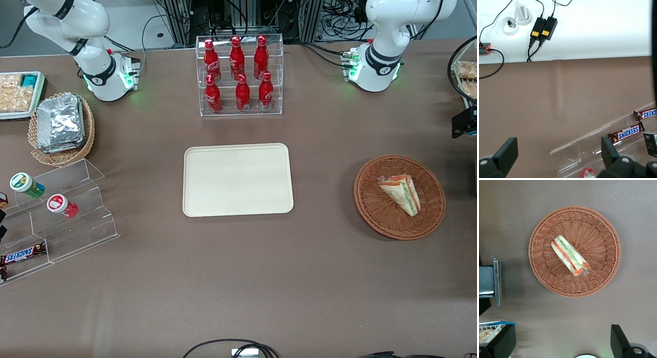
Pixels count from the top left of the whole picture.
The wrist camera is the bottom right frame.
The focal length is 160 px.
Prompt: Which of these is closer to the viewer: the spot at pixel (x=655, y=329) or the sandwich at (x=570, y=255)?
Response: The sandwich at (x=570, y=255)

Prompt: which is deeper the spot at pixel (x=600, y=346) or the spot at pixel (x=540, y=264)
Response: The spot at pixel (x=600, y=346)

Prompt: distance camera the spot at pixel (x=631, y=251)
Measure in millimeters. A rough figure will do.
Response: 557 mm

